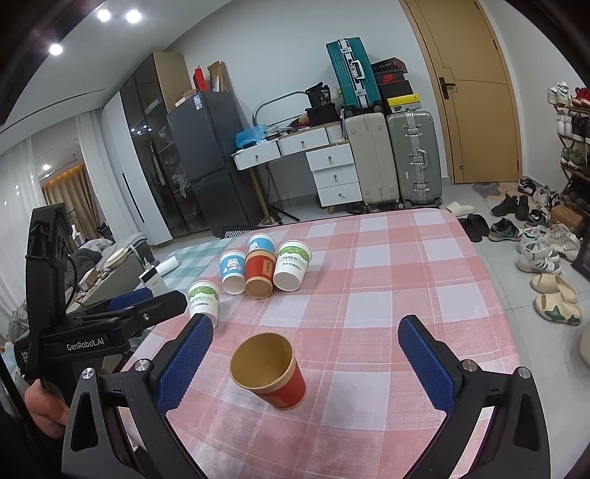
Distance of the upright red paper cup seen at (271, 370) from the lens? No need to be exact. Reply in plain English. About 26 cm from the camera.
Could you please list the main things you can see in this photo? Paper cups, checked tablecloth, suitcases, shoes, drawers, a door, a gripper
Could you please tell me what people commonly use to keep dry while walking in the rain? An umbrella or a raincoat
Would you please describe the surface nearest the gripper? A table with a pink and white checked cloth
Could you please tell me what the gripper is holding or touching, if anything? The gripper is open and does not appear to be holding anything.
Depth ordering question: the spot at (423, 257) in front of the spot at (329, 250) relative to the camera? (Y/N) Y
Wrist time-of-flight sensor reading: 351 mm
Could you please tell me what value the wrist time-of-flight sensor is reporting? The wrist time-of-flight sensor is reporting 351 mm.
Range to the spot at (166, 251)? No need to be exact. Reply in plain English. 246 cm, roughly.
